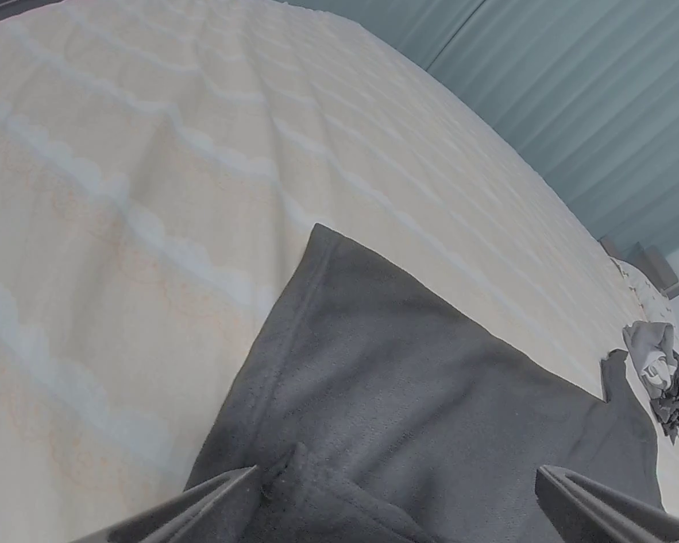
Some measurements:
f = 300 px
Query: How far apart are the spot at pixel (598,380) and the spot at pixel (635,315) in real space, point to point? [cm]
Result: 80.5 cm
Query: How far apart are the spot at pixel (157,147) and the spot at pixel (550,239) in real space, point to point? [cm]
Result: 63.1 cm
Query: How far apart are the spot at pixel (514,316) and the spot at pixel (342,188) in real space, point to point? [cm]
Result: 20.0 cm
Query: Estimate how far from the lens the spot at pixel (514,316) is. [cm]
Result: 25.8 cm
Query: Can you tell how far the spot at pixel (598,380) is from the camera? [cm]
Result: 28.8 cm
